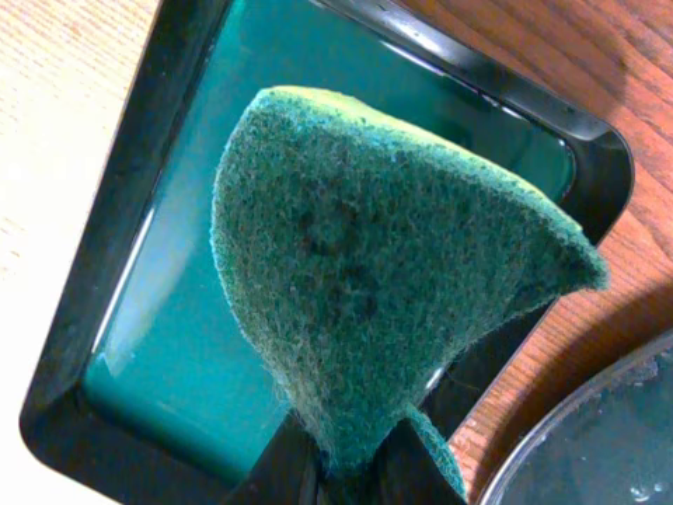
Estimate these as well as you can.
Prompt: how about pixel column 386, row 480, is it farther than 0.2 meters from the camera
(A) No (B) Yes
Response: (A)

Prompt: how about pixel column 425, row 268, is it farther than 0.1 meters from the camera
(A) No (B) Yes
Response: (A)

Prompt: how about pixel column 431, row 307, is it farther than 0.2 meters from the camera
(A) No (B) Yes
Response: (A)

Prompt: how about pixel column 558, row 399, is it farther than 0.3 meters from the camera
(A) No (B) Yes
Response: (A)

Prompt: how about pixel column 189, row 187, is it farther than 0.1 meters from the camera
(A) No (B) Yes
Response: (B)

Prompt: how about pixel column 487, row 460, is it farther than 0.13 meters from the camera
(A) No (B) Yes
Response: (B)

